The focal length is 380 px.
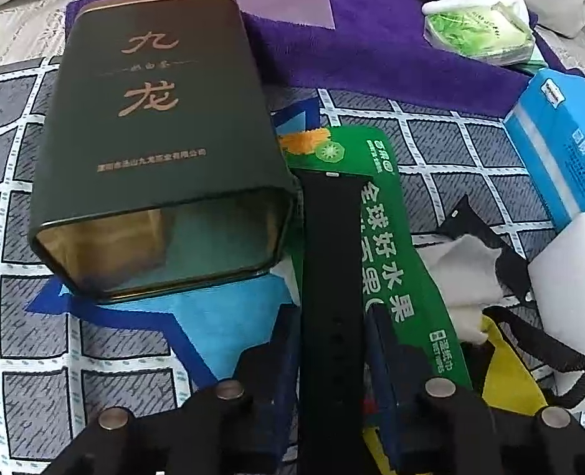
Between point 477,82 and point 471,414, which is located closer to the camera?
point 471,414

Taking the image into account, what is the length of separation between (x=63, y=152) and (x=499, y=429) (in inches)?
5.19

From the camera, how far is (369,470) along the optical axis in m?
0.115

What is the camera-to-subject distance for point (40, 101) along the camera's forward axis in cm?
16.1

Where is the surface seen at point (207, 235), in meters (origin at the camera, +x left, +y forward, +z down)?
(0.025, 0.113, -0.001)

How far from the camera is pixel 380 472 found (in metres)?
0.114

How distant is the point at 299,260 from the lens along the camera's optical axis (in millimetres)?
138

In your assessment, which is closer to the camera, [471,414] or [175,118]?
[471,414]

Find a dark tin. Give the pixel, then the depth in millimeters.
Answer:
[151,154], 98 millimeters

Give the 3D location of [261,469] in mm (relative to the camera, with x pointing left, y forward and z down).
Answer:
(8, 69, 48)

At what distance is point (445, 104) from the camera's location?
21.6 centimetres

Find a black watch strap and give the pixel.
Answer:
(330,284)

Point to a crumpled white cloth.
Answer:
[463, 277]

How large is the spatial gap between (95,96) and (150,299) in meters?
0.078

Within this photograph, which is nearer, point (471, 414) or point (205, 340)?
point (471, 414)

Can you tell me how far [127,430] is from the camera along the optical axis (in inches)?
2.64

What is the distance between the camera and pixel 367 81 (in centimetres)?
20.3

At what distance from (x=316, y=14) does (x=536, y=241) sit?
209 mm

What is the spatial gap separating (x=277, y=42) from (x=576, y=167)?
17.6 cm

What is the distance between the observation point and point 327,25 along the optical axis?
235mm
